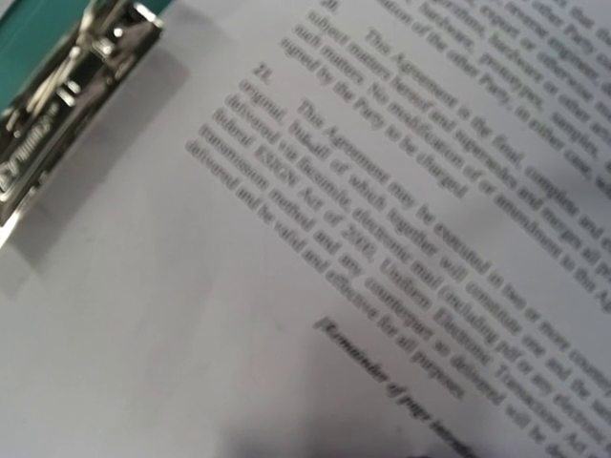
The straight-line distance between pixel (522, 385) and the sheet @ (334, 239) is 0.049m.
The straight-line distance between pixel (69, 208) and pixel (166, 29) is 0.049m.
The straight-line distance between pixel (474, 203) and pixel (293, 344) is 0.047m.
